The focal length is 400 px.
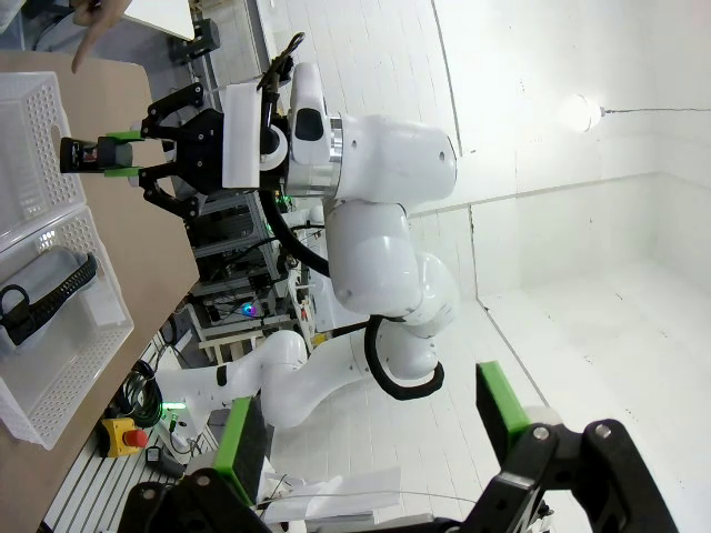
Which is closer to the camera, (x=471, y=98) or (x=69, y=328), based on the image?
(x=69, y=328)

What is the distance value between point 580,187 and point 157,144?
3943 millimetres

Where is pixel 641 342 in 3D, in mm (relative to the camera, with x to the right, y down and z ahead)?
(2458, 565, 2727)

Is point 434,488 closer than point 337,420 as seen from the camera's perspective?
Yes

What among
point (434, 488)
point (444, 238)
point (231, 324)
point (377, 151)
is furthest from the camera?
point (444, 238)

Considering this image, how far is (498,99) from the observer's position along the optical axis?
127.34 inches

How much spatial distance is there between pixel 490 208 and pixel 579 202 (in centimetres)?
100.1

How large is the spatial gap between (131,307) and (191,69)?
115.59 inches

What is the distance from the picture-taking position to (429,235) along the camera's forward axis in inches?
151.51

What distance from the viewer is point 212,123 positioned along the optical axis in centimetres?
34.1

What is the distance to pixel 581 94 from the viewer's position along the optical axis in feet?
10.32

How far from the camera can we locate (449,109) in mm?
3301

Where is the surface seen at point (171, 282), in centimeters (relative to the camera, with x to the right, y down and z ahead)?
(-40.3, 1.7, 86.0)

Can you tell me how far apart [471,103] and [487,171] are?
0.66 metres

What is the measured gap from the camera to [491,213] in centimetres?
372.7

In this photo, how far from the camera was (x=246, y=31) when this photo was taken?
286.6 cm

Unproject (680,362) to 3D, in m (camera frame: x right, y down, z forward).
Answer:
(2.590, 0.682, 2.331)

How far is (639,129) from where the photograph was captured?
3.23 metres

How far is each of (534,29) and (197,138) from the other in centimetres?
379.0

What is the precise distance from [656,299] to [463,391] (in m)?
2.22

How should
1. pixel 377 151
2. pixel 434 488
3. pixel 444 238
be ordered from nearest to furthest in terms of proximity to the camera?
pixel 377 151
pixel 434 488
pixel 444 238

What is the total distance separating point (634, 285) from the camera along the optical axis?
3454 millimetres
